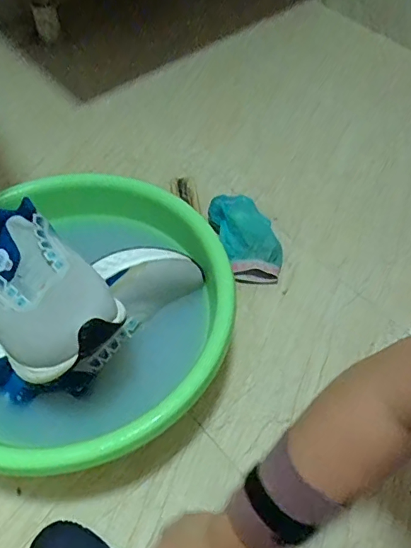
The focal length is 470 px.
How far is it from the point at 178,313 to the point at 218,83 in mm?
585

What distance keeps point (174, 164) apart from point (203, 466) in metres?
0.474

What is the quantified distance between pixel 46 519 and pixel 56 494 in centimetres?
2.6

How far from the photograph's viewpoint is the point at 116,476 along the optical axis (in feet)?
1.755

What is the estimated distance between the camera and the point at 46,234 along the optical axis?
496mm

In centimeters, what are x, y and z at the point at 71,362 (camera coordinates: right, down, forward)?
(-11.4, 7.6, 39.9)

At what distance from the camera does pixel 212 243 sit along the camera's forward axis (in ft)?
1.878

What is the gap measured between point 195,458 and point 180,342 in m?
0.137

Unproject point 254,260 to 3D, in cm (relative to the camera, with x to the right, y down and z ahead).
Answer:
(7.0, -2.0, 66.5)

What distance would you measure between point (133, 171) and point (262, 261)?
317 millimetres

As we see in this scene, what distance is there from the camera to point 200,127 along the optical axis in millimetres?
1071

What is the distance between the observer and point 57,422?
505 millimetres

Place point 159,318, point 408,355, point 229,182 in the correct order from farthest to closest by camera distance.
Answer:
1. point 229,182
2. point 159,318
3. point 408,355

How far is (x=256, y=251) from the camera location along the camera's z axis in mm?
668

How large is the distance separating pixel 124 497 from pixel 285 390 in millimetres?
229

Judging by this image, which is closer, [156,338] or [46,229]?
[46,229]

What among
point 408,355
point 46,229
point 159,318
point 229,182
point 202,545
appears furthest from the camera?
point 229,182

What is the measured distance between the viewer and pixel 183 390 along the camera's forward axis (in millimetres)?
488

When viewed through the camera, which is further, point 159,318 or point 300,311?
point 300,311

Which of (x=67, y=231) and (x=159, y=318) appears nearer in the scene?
(x=159, y=318)

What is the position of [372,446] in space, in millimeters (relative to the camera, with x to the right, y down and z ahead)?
(126, 130, 343)

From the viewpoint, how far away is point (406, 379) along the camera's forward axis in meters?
0.328

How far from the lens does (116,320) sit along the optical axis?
1.357 feet
